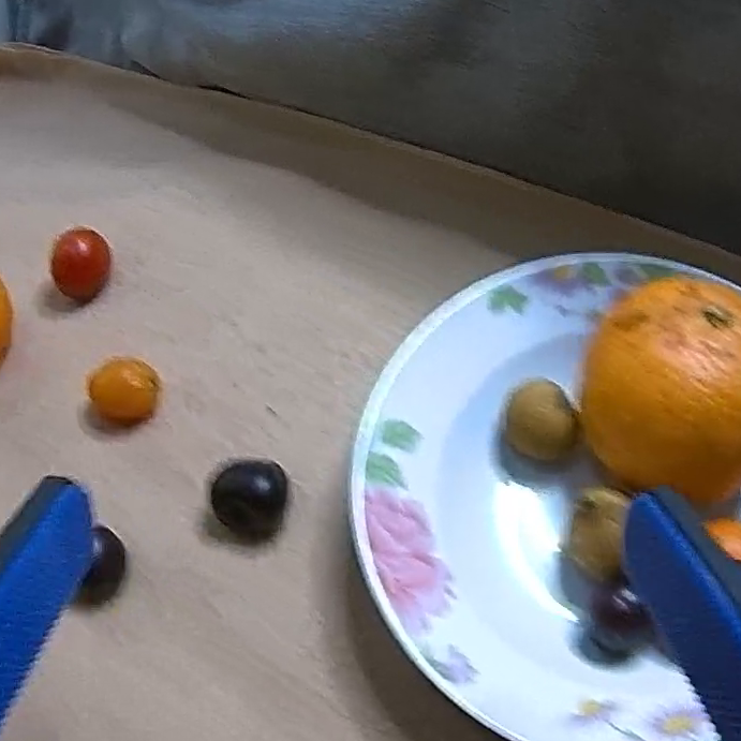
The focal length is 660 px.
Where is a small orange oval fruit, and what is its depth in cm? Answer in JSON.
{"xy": [124, 386], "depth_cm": 23.5}
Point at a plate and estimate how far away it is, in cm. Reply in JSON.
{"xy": [458, 527], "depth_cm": 19.2}
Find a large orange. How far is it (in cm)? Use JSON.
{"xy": [684, 376], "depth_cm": 16.6}
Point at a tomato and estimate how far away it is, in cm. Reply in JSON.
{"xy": [83, 251], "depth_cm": 27.7}
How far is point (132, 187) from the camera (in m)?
0.34
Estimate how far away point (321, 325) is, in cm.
26.5
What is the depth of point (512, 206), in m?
0.28
